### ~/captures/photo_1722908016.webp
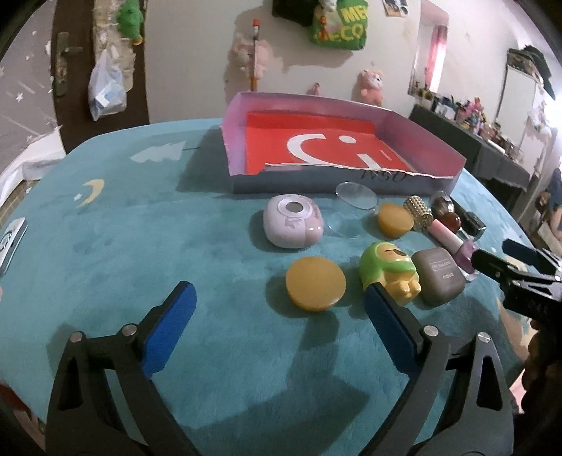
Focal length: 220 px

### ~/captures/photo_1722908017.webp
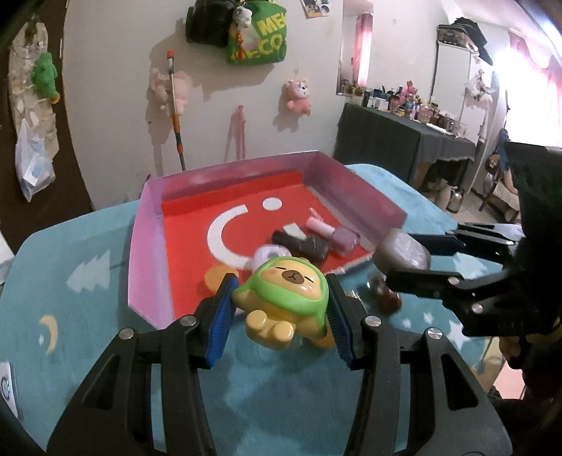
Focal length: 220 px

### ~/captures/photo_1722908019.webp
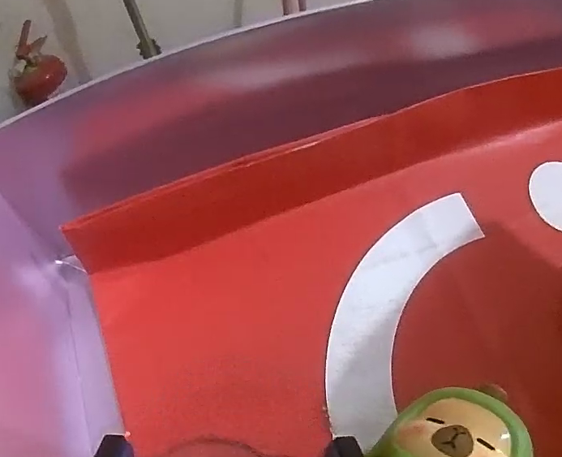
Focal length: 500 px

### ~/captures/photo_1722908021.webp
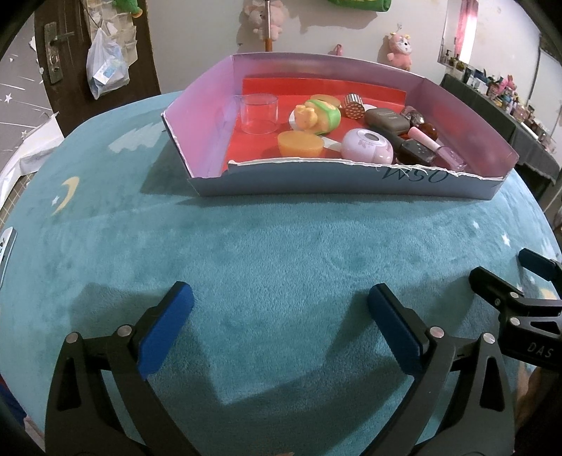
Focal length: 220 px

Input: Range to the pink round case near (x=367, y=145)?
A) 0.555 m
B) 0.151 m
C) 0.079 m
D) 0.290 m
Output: B
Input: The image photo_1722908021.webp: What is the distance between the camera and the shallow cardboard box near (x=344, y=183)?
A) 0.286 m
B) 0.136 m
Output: B
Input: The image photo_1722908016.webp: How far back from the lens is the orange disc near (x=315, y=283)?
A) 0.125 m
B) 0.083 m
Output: A
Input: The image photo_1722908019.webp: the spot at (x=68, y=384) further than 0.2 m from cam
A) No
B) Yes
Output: A
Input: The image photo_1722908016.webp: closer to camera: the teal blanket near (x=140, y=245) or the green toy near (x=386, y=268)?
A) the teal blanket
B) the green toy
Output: B
